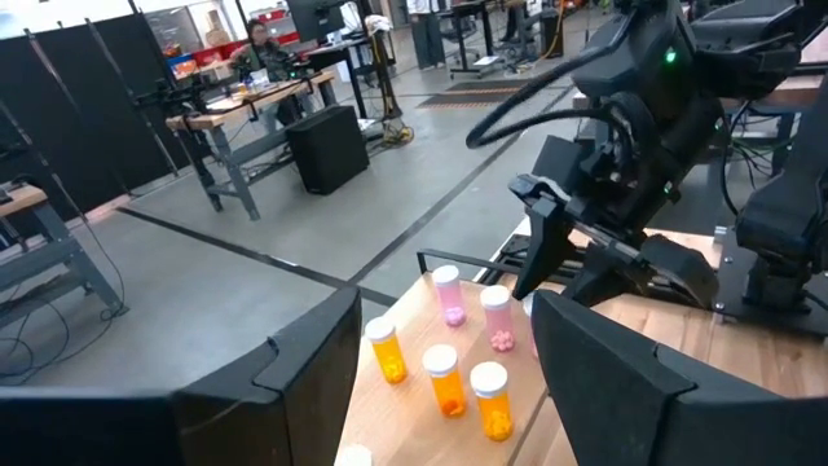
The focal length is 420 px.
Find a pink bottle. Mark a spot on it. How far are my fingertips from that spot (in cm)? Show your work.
Where the fingertips would meet: pixel (455, 309), depth ≈ 11.0 cm
Pink bottle: pixel (446, 273), depth ≈ 42.6 cm
Forward = object depth − fingertip depth = 42.6 − 11.0 = 31.6 cm
Right of the fingertips ≈ 2.1 cm
Down from the fingertips ≈ 1.9 cm
Total distance = √(forward² + right² + down²) = √(31.6² + 2.1² + 1.9²) = 31.7 cm
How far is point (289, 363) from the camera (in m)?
0.066
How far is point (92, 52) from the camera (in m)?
3.811
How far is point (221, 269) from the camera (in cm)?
271.7
